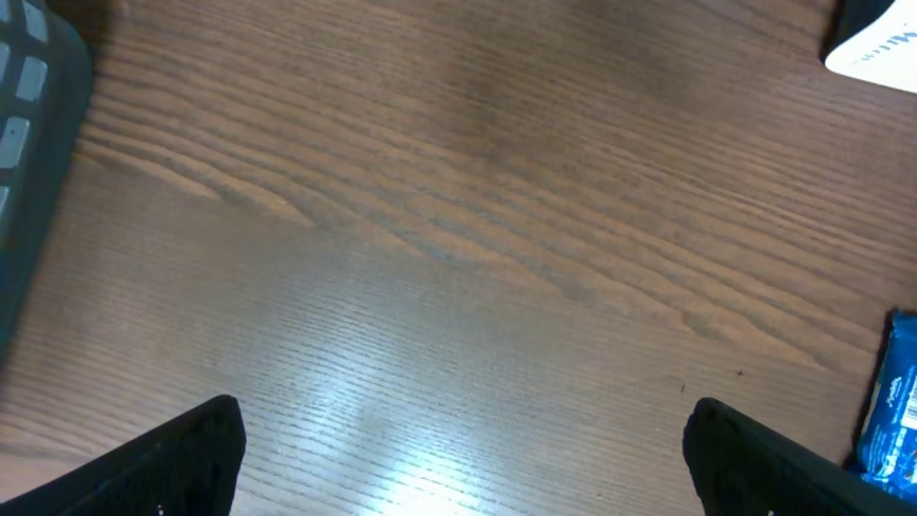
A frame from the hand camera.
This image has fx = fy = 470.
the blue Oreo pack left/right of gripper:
Right.
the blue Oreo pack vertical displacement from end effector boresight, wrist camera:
16 cm down.
